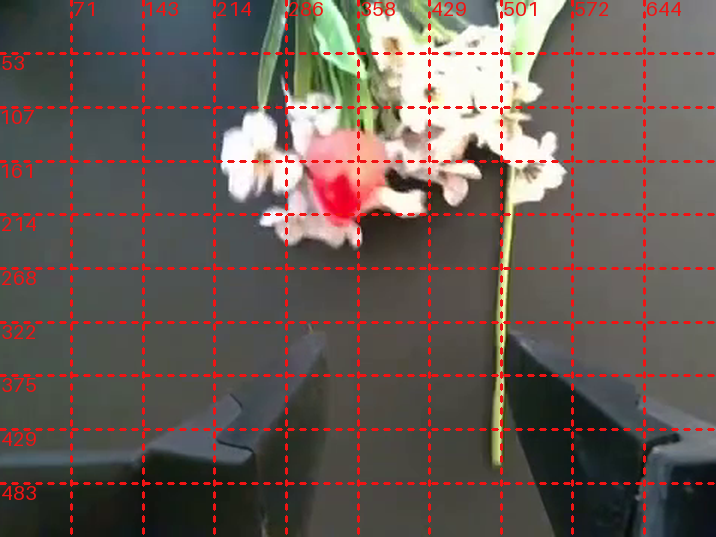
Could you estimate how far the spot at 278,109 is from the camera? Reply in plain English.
The range from the camera to the spot at 278,109 is 28.6 centimetres.

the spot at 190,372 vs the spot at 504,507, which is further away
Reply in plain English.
For the spot at 190,372 versus the spot at 504,507, the deeper object is the spot at 190,372.

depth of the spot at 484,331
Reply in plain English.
Along the camera's viewing axis, the spot at 484,331 is 23.0 centimetres out.

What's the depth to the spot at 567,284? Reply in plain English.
The camera sees the spot at 567,284 at a depth of 22.8 centimetres.

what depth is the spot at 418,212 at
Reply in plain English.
The estimated depth of the spot at 418,212 from the camera is 24.0 centimetres.

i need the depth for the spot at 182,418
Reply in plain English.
From the lens, the spot at 182,418 is about 24.9 centimetres away.

